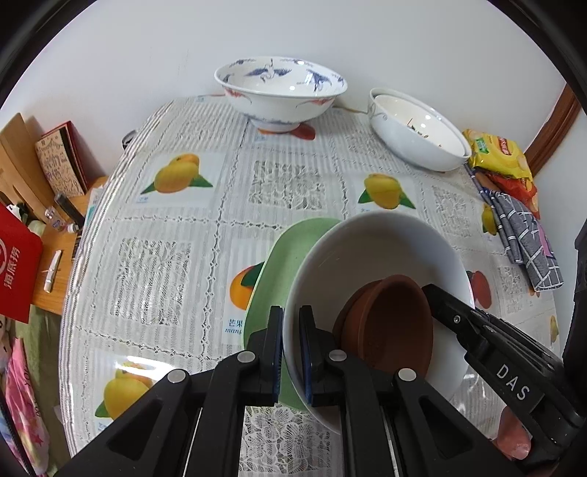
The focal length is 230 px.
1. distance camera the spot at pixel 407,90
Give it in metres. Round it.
0.31 m
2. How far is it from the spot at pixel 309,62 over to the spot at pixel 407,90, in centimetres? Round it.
20 cm
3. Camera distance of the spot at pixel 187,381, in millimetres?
62 mm
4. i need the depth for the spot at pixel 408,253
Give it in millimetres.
130 mm
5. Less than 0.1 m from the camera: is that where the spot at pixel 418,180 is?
No
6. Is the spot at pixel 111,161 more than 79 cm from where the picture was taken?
No
